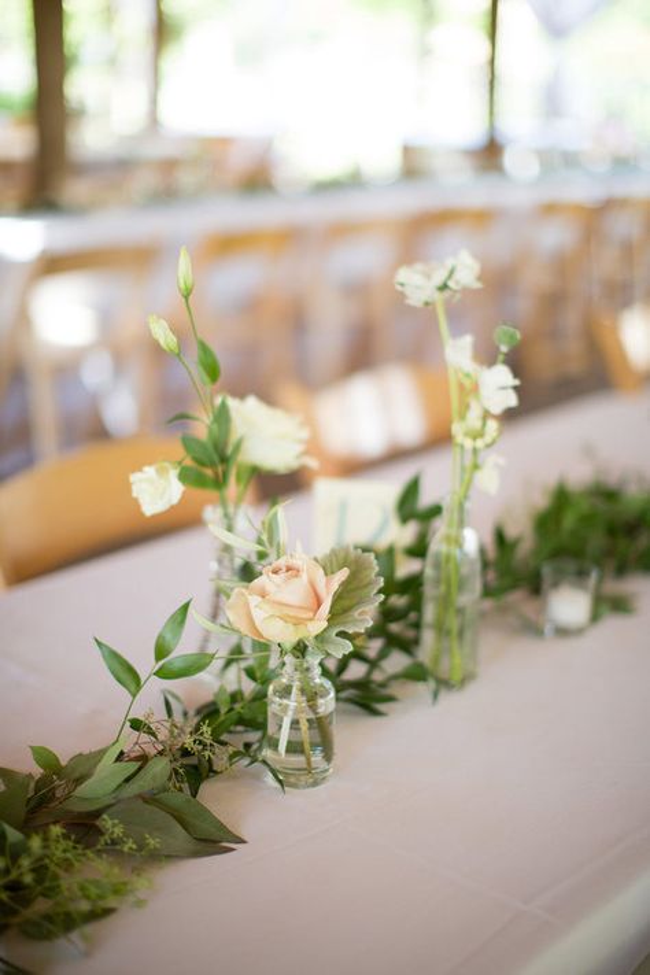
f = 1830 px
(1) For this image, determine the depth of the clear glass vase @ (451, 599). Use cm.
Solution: 141.0 centimeters
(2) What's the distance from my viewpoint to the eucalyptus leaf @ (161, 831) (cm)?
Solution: 118.9 centimeters
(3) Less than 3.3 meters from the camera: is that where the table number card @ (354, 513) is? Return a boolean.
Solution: True
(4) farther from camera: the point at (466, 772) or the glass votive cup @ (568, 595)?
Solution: The glass votive cup @ (568, 595)
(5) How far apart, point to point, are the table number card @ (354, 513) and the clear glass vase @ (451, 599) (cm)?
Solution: 17.2 centimeters
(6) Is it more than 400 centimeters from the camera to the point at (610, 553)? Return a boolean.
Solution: False
